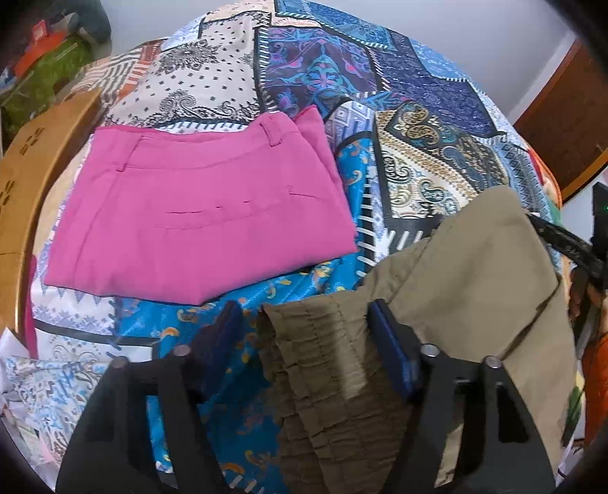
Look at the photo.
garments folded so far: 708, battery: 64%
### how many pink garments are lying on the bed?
there's one pink garment on the bed.

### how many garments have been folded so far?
708 garments have been folded so far.

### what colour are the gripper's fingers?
mostly black

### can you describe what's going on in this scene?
a black gripper is reaching over a bed with a patterned patchwork cover. one piece of clothing lies folded flat on it, while another is bunched up and being lifted. part of another black device shows at the right edge, near the lifted cloth.

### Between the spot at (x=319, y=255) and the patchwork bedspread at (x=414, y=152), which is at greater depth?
The patchwork bedspread at (x=414, y=152).

